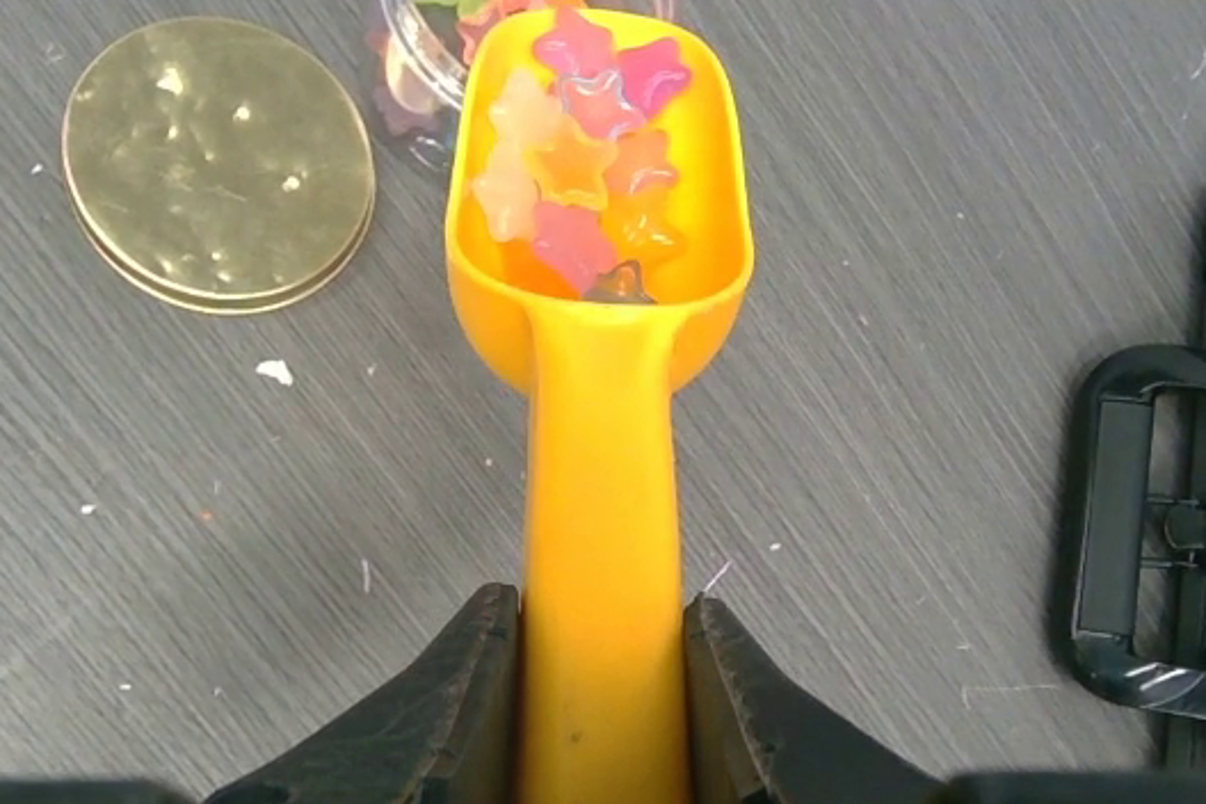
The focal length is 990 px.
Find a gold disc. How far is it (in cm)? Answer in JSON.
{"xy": [213, 131], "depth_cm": 27.7}
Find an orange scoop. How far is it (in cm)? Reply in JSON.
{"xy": [597, 359], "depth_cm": 15.4}
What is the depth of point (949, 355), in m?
0.374
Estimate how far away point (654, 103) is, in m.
0.222
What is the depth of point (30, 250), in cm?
26.8
